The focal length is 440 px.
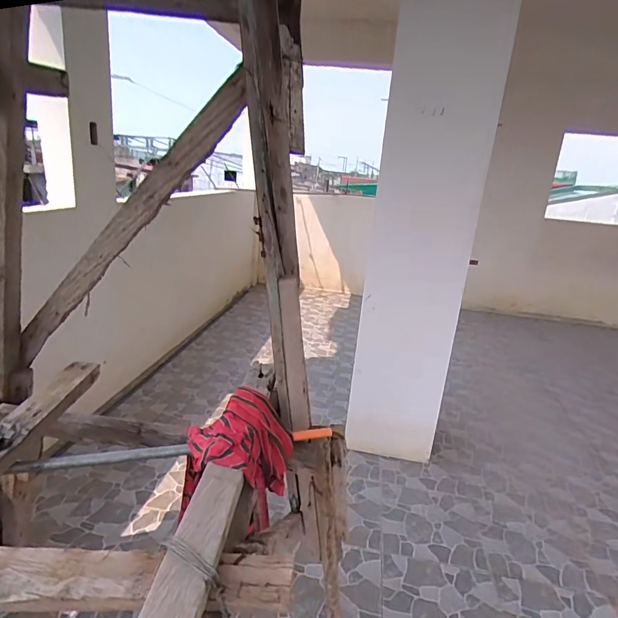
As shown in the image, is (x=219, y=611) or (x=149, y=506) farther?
(x=149, y=506)

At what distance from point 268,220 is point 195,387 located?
2004 mm

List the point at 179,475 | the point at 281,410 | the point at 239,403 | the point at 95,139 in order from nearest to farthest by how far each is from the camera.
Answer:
the point at 239,403
the point at 281,410
the point at 179,475
the point at 95,139

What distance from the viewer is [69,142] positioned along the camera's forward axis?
208.1cm

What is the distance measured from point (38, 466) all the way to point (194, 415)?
1622 millimetres

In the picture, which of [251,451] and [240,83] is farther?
[240,83]

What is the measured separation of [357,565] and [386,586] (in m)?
0.12

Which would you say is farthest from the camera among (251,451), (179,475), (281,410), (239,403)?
(179,475)

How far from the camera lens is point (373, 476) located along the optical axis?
210.9 centimetres

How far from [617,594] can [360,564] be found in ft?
3.04

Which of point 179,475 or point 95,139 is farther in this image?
point 95,139

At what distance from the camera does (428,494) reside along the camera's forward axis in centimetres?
201.5

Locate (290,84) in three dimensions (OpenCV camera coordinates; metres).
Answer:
(-0.039, -0.479, 0.941)

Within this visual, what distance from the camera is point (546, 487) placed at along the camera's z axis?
212.7cm

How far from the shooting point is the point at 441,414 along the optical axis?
2673 millimetres

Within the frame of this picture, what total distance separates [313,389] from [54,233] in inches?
66.95

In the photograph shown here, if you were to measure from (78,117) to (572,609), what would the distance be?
9.325 ft

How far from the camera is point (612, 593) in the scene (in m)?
1.58

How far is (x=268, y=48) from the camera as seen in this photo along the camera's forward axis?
2.646 ft

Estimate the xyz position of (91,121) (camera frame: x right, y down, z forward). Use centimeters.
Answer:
(-107.1, -92.4, 216.6)

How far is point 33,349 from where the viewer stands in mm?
1299

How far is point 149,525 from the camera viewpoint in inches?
67.37

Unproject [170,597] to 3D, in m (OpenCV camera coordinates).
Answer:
(-0.189, 0.392, 0.598)
